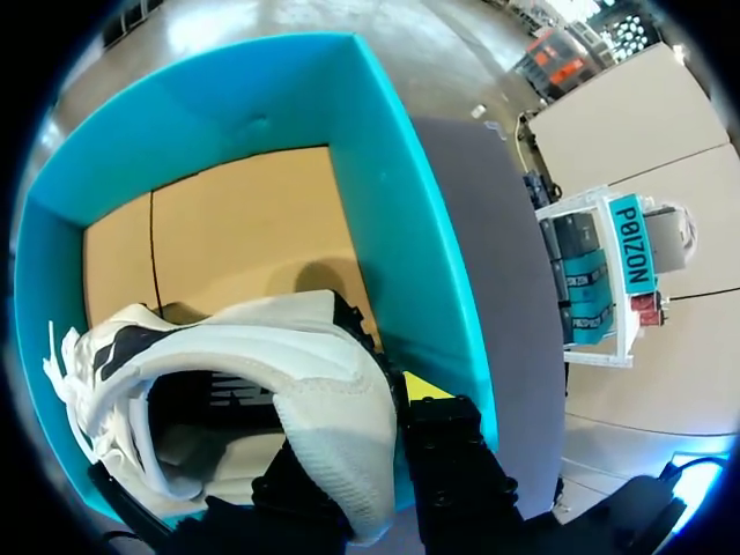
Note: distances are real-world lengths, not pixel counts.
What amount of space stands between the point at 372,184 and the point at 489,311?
21.6 centimetres

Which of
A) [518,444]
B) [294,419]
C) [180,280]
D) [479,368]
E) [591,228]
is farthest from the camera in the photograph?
[591,228]

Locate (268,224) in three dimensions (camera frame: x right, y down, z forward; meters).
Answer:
(-0.109, -0.055, 0.203)

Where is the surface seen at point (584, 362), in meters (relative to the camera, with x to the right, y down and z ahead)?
(0.980, 0.387, 0.863)

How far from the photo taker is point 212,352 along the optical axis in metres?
0.066

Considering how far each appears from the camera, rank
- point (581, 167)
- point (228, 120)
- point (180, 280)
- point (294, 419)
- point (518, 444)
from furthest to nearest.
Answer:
point (581, 167)
point (518, 444)
point (180, 280)
point (228, 120)
point (294, 419)

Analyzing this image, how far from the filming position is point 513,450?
0.289 metres

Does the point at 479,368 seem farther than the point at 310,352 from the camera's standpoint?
Yes

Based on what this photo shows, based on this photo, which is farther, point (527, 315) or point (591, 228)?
point (591, 228)

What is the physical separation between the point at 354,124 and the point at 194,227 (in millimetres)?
175

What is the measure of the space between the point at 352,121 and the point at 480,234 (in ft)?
0.691

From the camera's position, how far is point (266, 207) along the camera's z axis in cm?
20.4

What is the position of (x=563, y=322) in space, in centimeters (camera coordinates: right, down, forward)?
(93.5, 19.9, 102.8)

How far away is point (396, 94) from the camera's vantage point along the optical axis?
10.8 cm

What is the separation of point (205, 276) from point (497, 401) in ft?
1.229

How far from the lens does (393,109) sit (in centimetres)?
10.6

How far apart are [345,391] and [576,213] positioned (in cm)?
132.4

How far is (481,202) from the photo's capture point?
0.301 metres

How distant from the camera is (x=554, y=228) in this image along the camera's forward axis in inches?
38.59

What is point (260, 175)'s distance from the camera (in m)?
0.203

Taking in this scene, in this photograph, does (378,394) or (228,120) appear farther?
(228,120)

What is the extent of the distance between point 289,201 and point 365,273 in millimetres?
102

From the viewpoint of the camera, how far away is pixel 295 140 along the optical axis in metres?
0.203
